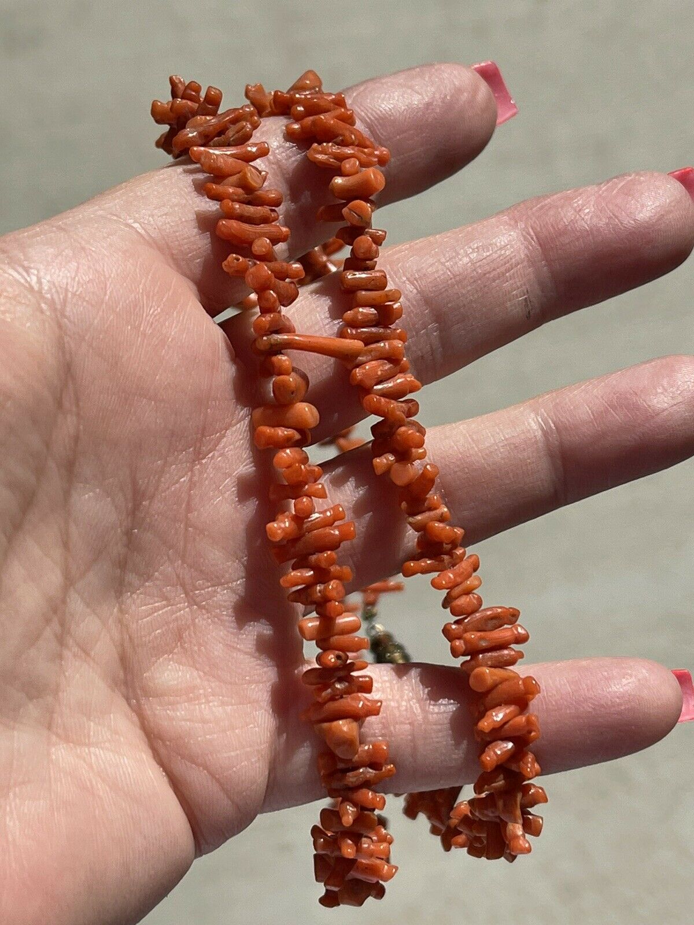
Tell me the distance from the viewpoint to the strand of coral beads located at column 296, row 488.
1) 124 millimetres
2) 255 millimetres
2
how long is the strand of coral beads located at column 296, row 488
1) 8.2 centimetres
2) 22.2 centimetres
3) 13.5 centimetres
3
